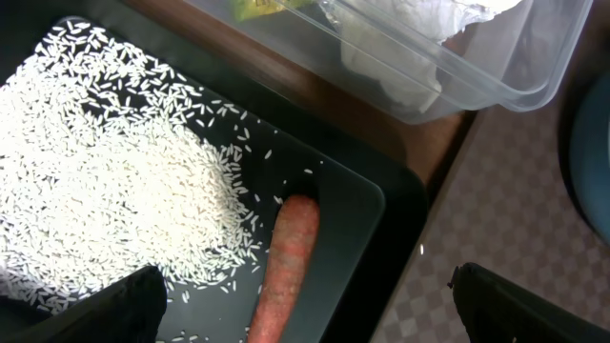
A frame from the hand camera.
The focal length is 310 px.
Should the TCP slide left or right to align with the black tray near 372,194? right
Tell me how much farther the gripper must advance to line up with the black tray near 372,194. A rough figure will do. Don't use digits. twelve centimetres
